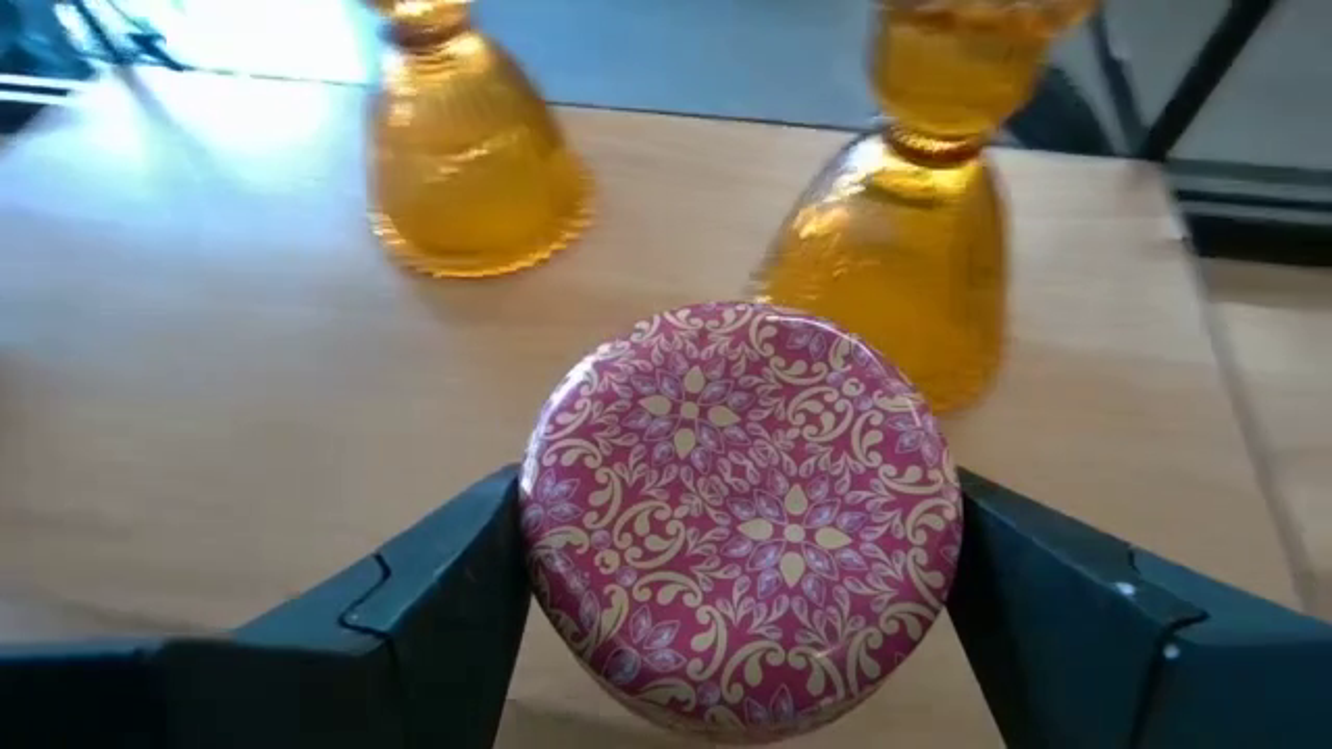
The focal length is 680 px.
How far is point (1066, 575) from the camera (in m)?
0.071
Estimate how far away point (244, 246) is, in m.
0.207
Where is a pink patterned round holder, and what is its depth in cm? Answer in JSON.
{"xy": [741, 500], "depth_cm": 8.8}
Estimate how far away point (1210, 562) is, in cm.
14.6
